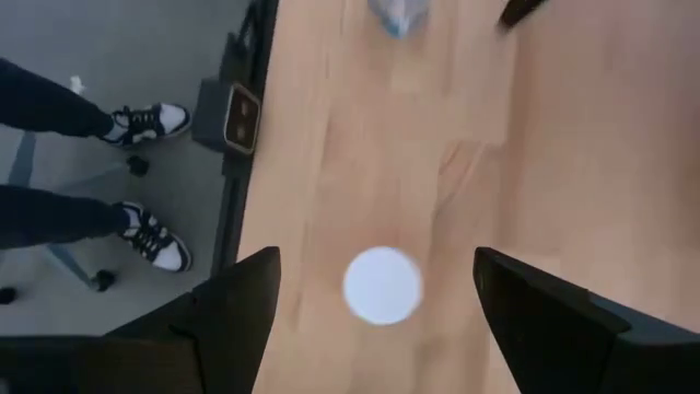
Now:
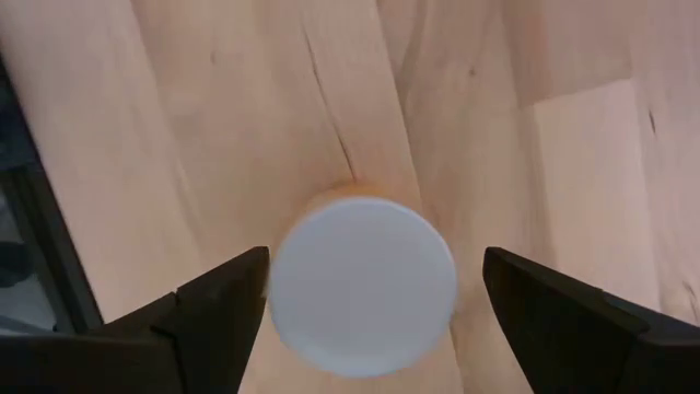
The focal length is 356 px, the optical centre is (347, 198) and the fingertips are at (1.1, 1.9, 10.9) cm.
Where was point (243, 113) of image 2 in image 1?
[354, 194]
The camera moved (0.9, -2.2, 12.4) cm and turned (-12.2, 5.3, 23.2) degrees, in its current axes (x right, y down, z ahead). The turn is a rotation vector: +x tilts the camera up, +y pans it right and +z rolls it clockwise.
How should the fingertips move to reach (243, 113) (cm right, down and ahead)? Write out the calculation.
In image 1: (354, 194)
Lens distortion: small
Without the rotation = (354, 194) rotated by (12.2, -5.3, -23.2) degrees = (304, 123)
Disparity in x = 304 - 243 = 61 px
Pixels from centre = 304 - 347 = -43 px
Depth = (focal length * move right - pixels from centre * move ahead) / disparity = (356 * 0.9 - (-43) * 12.4) / 61 = (320.4 - (-533.2)) / 61 = 853.6 / 61 = 14.0 cm
Right of the camera = (x - centre x) * depth / focal length = (243 - 347) * 14.0 / 356 = -4.1 cm
Down from the camera = (y - centre y) * depth / focal length = (113 - 198) * 14.0 / 356 = -3.3 cm
From the fingertips = (right, down, depth) - fingertips = (-4.1, -3.3, 14.0) - (1.1, 1.9, 10.9) = (-5.2, -5.2, 3.1) cm
Is that point where the fingertips would close? no
